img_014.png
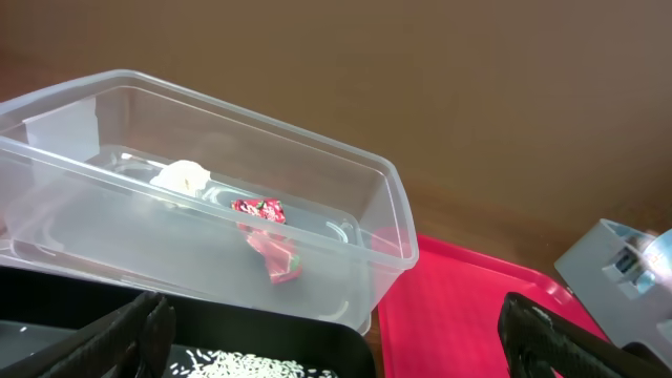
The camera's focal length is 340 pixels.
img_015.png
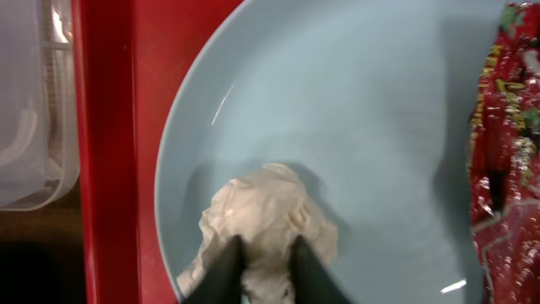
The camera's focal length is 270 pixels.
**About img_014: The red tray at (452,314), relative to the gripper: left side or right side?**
I'd say right.

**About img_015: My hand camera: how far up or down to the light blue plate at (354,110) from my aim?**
Shift 3.9 centimeters up to line up.

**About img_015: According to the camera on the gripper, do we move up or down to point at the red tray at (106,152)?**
Direction: up.

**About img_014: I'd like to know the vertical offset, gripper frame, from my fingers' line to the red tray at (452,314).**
21.1 centimeters down in the wrist view.

